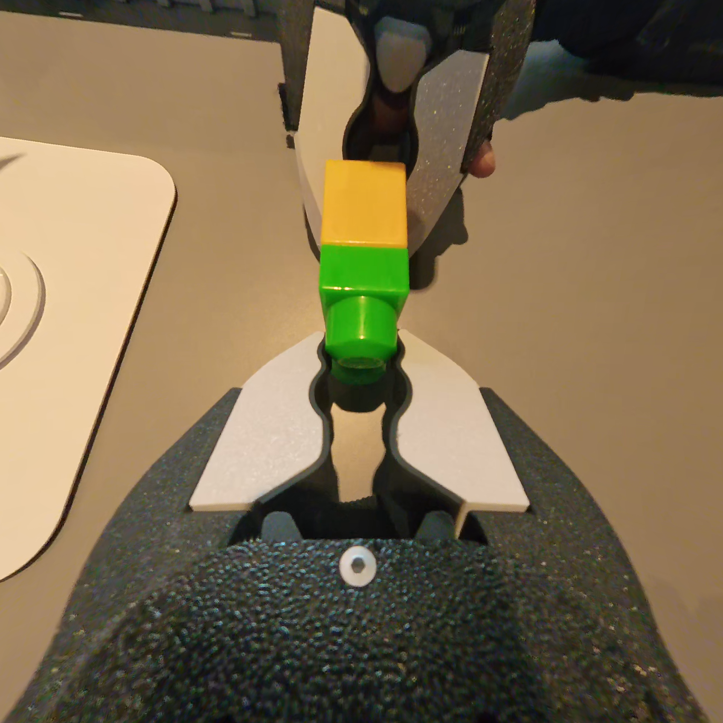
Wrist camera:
In this photo, of the point at column 144, row 277 and the point at column 356, row 267, the one closer to the camera is the point at column 356, row 267.
In this photo, of the point at column 180, row 367 and the point at column 698, row 328, the one closer to the camera is the point at column 180, row 367.
In this photo, of the point at column 708, row 636 and the point at column 412, row 380, the one closer to the camera is the point at column 412, row 380.
The z-distance from the camera to the point at column 43, row 517 is 0.13 m.
